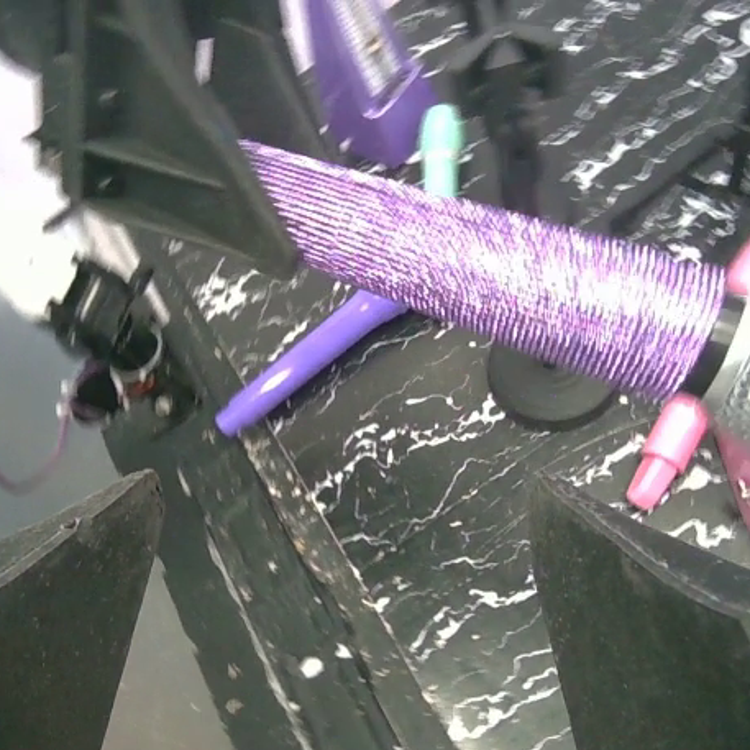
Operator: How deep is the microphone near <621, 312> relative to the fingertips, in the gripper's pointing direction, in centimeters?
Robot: Around 5.6 cm to go.
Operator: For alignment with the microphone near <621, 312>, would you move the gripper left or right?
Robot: Easy: right.
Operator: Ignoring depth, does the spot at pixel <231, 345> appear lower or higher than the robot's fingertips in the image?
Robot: The spot at pixel <231, 345> is higher in the image.
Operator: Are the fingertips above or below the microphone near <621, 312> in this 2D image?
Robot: In the 2D image, the fingertips are below the microphone near <621, 312>.
